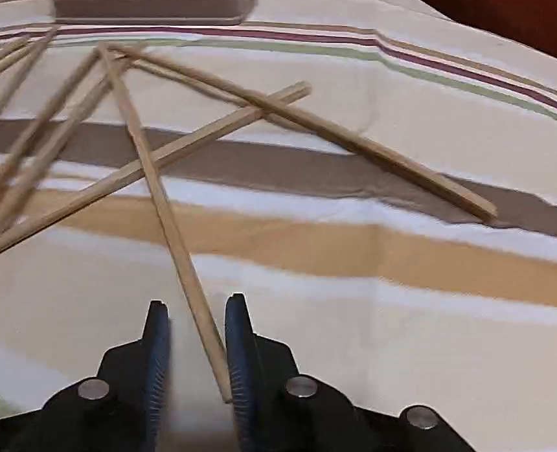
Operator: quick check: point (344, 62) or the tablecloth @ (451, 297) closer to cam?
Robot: The tablecloth @ (451, 297).
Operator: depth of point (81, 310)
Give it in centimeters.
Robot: 12.7cm.
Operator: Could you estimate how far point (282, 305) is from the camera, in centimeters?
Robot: 13.4cm.
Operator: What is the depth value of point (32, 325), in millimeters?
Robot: 121mm.
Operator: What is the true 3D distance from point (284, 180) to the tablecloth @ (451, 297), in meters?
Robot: 0.085m.
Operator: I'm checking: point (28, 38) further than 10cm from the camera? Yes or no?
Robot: Yes.
